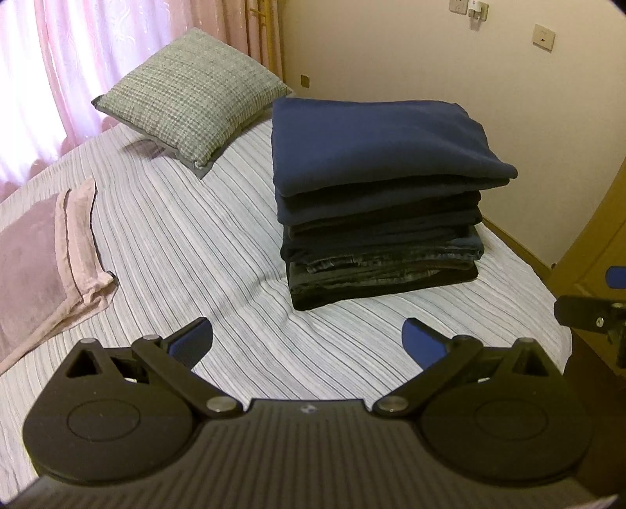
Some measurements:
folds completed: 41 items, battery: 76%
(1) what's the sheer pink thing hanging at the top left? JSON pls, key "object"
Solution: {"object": "curtain"}
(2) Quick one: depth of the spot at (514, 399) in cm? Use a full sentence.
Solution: From the viewpoint of this photo, the spot at (514, 399) is 5.3 cm away.
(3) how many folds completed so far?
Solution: 41 items
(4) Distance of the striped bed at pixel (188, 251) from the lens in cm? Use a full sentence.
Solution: The range from the camera to the striped bed at pixel (188, 251) is 54.1 cm.
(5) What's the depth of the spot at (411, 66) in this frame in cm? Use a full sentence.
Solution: Looking through the camera, the spot at (411, 66) is about 116.0 cm away.
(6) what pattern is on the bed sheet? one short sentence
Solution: The sheet has thin dark stripes on a pale background.
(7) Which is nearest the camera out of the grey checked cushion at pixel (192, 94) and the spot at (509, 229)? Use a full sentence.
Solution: For the grey checked cushion at pixel (192, 94) versus the spot at (509, 229), closer to the camera is the grey checked cushion at pixel (192, 94).
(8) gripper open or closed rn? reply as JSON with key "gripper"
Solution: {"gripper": "open"}
